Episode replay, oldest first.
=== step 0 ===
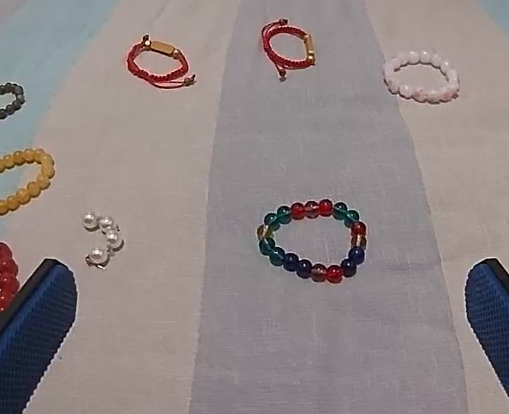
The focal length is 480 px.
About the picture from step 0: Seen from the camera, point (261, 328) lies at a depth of 26.7 cm.
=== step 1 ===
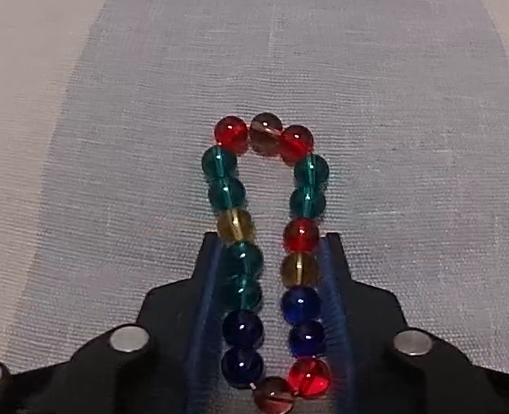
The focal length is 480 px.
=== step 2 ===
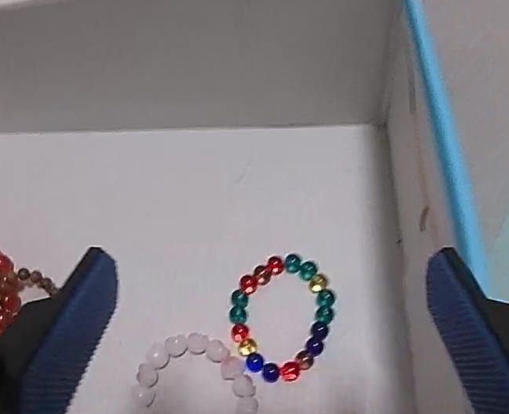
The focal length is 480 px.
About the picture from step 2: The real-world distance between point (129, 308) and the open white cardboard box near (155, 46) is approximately 15.6 cm.
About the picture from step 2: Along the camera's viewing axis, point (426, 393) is 20.7 cm out.
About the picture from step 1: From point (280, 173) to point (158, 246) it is 3.8 cm.
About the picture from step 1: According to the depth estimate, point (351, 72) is 14.9 cm from the camera.
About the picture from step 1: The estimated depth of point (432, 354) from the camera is 7.6 cm.
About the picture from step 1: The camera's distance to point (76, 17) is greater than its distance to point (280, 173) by 3.0 cm.
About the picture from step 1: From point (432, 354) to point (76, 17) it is 16.1 cm.
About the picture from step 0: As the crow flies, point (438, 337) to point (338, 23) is 34.6 cm.
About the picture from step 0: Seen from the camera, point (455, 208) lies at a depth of 31.0 cm.
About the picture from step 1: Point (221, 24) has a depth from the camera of 15.9 cm.
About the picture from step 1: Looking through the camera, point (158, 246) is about 12.2 cm away.
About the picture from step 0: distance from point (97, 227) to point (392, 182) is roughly 20.5 cm
